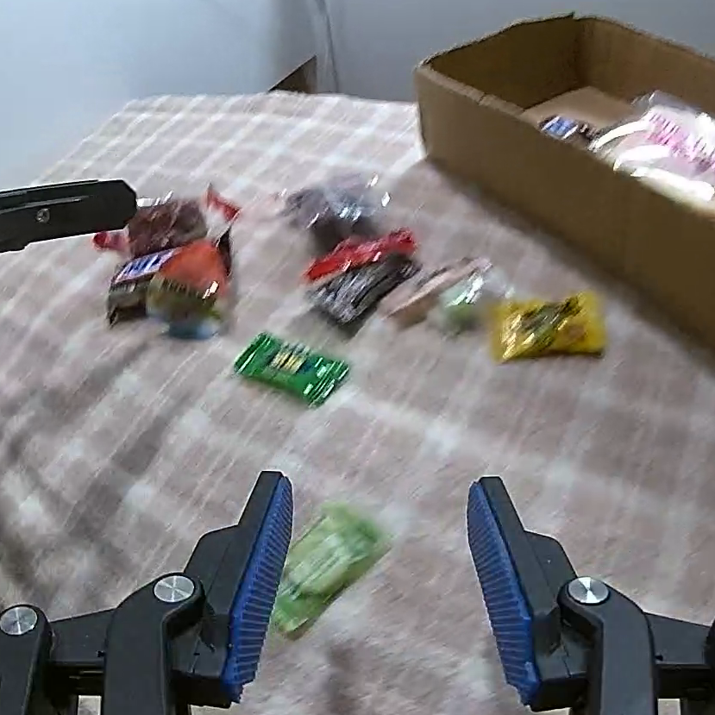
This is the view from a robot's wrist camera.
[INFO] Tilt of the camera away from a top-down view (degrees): 39
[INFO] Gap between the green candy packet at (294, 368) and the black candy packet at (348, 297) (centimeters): 1.8
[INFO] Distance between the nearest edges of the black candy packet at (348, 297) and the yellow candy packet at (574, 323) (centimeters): 4.7
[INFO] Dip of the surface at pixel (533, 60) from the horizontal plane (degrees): 79
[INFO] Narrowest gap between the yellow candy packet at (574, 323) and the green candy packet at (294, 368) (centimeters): 6.1
